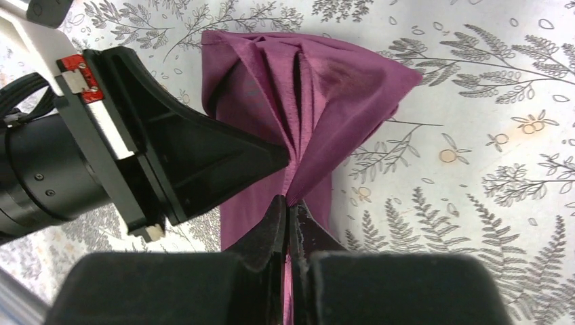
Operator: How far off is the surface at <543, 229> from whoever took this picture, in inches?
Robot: Roughly 6.3 inches from the viewpoint.
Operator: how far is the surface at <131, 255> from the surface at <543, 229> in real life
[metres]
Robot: Around 0.205 metres, point to point.
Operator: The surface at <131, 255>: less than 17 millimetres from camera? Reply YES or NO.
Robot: NO.
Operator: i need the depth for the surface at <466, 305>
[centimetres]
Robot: Somewhere near 2.9 centimetres.
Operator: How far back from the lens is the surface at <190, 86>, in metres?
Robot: 0.244 metres.
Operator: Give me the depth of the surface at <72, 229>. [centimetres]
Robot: 38.2 centimetres from the camera.
